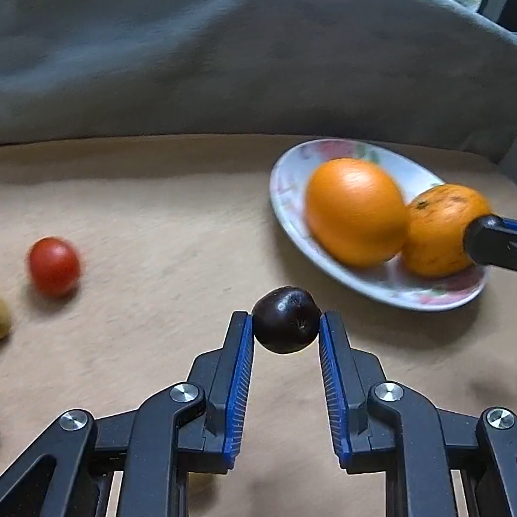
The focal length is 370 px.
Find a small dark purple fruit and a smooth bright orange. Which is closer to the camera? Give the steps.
Small dark purple fruit: pixel (285, 315), depth ≈ 11.6 cm
Smooth bright orange: pixel (354, 212), depth ≈ 21.5 cm
Comparison: 11.6 < 21.5
Closer: small dark purple fruit
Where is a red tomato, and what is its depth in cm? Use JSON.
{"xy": [52, 260], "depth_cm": 16.4}
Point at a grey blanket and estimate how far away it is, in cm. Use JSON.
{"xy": [172, 20], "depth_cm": 21.2}
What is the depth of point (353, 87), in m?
0.31
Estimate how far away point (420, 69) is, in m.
0.32
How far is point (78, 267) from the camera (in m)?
0.18
